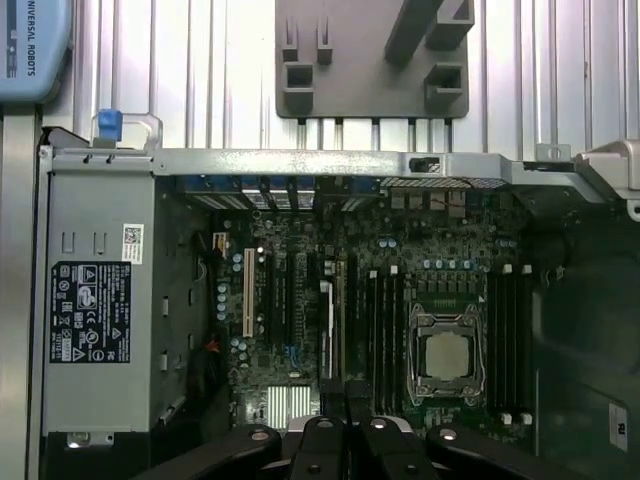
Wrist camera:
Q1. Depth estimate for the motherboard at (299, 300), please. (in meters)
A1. About 0.397 meters from the camera.

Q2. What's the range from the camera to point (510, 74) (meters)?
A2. 0.434 meters or so.

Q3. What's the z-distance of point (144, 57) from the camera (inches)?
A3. The camera is 16.6 inches from point (144, 57).

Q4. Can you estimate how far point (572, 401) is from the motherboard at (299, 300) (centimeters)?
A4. Approximately 26.1 centimeters.

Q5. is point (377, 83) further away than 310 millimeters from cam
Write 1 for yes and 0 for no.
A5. 1

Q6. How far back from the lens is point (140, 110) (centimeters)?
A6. The depth is 41.9 centimeters.

